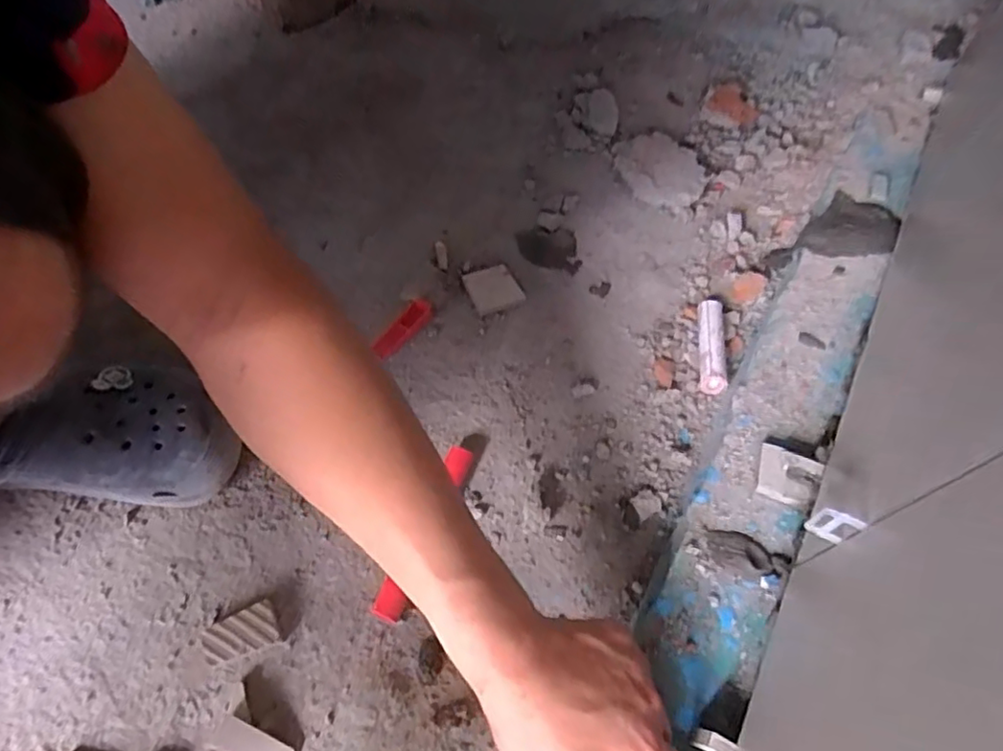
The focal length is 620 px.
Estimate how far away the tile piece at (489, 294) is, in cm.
57.3
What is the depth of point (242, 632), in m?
0.423
